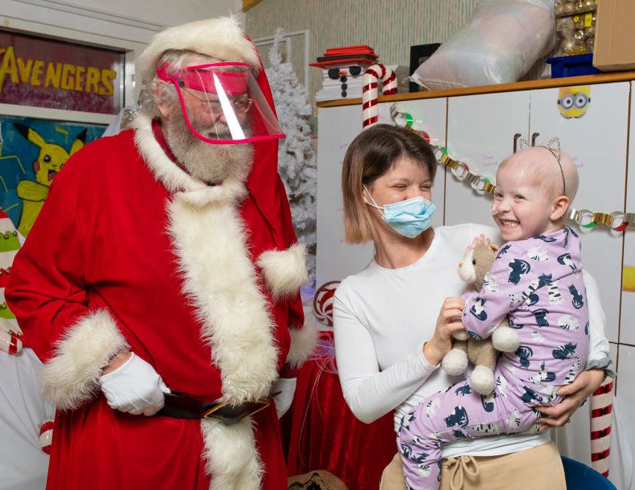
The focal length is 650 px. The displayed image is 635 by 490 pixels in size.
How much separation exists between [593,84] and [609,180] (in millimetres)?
371

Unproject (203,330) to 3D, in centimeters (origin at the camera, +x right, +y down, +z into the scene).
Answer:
(-26, 20, 150)

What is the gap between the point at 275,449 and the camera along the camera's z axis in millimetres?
1746

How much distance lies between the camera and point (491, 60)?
279cm

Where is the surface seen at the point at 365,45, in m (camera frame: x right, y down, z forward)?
(0.26, -1.08, 3.56)

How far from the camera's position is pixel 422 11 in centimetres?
365

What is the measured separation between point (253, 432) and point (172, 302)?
1.40 feet

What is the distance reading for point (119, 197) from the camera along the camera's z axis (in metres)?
1.51

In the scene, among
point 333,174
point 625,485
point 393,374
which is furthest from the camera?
point 333,174

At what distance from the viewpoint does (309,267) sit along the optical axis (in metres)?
3.95

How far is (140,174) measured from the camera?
1565mm

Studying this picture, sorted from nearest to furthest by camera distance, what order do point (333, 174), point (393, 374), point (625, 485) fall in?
1. point (393, 374)
2. point (625, 485)
3. point (333, 174)

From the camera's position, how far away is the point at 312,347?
1.84 meters

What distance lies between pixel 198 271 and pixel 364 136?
0.54 m

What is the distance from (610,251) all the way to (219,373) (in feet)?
5.47

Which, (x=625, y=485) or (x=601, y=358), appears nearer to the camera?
(x=601, y=358)

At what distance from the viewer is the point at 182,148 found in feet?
5.17

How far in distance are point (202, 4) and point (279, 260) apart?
3.38 m

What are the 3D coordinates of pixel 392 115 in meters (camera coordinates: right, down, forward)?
(0.37, -0.63, 3.20)

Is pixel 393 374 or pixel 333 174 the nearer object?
pixel 393 374

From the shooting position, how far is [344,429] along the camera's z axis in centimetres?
259

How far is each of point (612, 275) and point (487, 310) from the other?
138 centimetres
